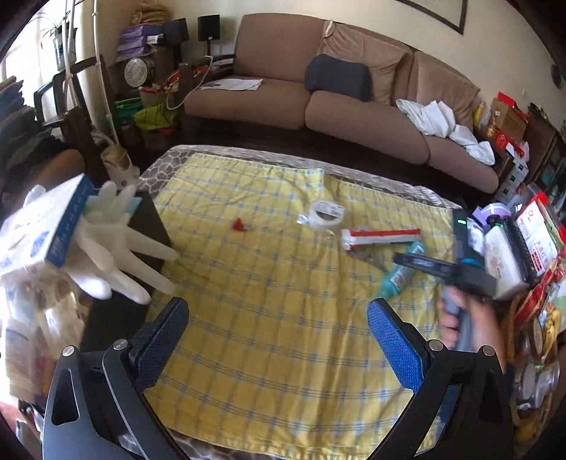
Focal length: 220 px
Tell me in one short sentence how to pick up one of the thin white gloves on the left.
Pinch it gently by the cuff and lift slowly so it doesn't tear.
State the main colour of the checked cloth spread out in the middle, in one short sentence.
The checked cloth is mainly yellow.
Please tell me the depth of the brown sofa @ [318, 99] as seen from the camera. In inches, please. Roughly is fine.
36 in.
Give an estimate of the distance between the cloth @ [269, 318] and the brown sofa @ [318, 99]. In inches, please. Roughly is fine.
40 in.
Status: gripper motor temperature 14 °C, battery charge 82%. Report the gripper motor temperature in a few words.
14 °C
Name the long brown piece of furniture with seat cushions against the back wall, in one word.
Sofa
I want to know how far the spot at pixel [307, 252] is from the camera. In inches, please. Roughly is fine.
14 in.
